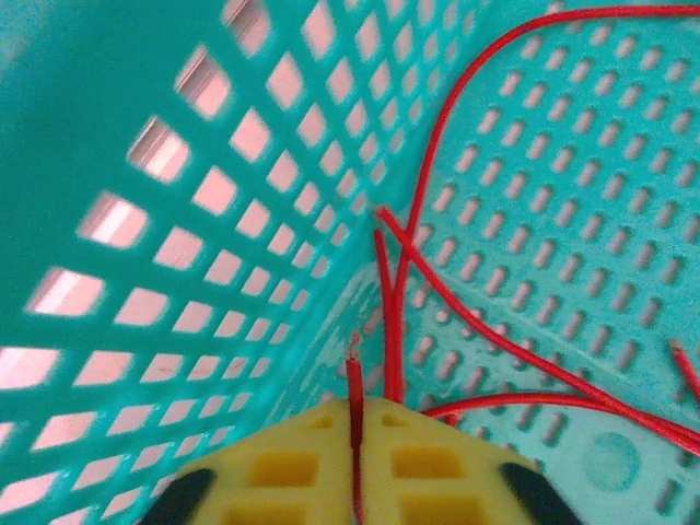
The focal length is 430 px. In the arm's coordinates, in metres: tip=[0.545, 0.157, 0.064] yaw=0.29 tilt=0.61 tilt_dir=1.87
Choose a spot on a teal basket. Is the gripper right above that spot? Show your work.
Teal basket: at (202, 152)
Going straight down, the gripper lands at: (358, 396)
Gap right in the picture ~ -0.021 m
Gap up in the picture ~ 0.044 m
Picture right, in the arm's axes = (cos(yaw), sin(yaw)) = (cos(0.29), sin(0.29)) = (0.958, 0.286)
Picture up, in the arm's axes = (-sin(yaw), cos(yaw)) = (-0.286, 0.958)
Move = gap right * picture right + gap up * picture up = -0.021 * (0.958, 0.286) + 0.044 * (-0.286, 0.958) = (-0.033, 0.036) m
Target = tip + move = (0.545, 0.157) + (-0.033, 0.036) = (0.512, 0.193) m
Length of the move = sqrt((-0.033)**2 + 0.036**2) = 0.049 m
Lined up (within 0.02 m)? 0.049 >= 0.02, so no
